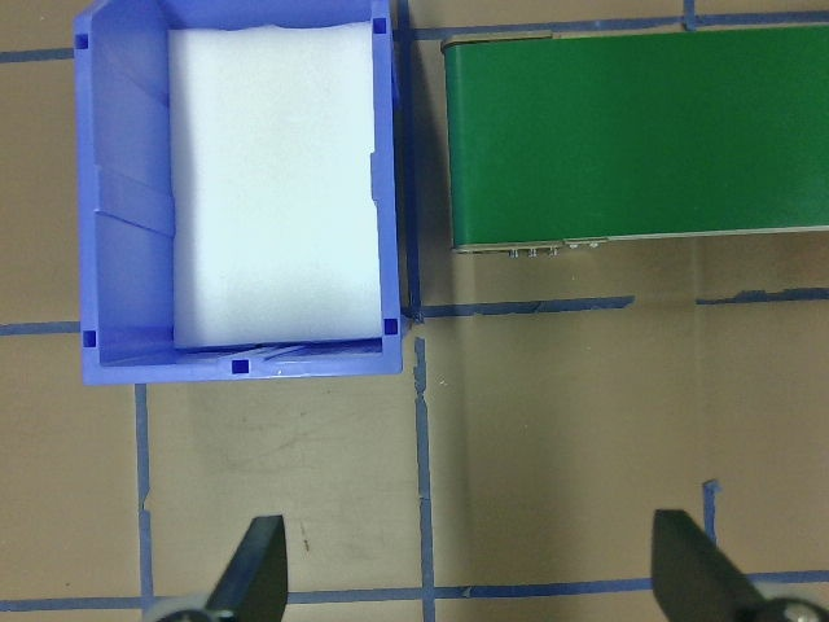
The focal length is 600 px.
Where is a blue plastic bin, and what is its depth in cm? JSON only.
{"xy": [127, 217], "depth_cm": 43.5}
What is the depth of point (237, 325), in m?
0.494
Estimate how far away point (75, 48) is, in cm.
40.9
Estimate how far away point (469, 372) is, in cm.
51.3
